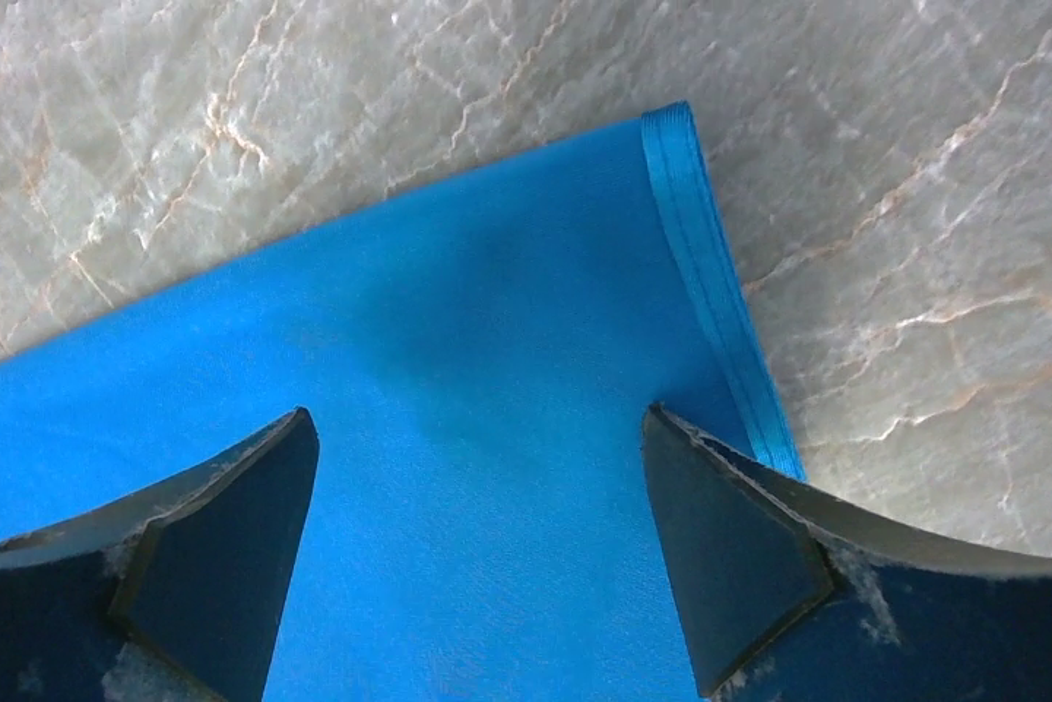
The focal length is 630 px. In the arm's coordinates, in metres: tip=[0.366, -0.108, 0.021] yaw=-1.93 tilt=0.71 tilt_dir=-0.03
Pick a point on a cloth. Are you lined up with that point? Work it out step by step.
Cloth: at (478, 321)
Where the gripper would land if lowered vertically: (495, 406)
Error right in the picture ≈ -0.004 m
Error up in the picture ≈ 0.022 m
Picture right, in the arm's axes = (cos(yaw), sin(yaw)) = (cos(-1.93), sin(-1.93)) = (-0.352, -0.936)
Picture up, in the arm's axes = (-sin(yaw), cos(yaw)) = (0.936, -0.352)
Move = error right × picture right + error up × picture up = -0.004 × (-0.352, -0.936) + 0.022 × (0.936, -0.352) = (0.022, -0.004) m
New position = tip + move = (0.366, -0.108) + (0.022, -0.004) = (0.388, -0.112) m
Distance to move = √(0.022² + (-0.004)²) = 0.022 m
Lined up (within 0.02 m)? 0.022 ≥ 0.02, so no
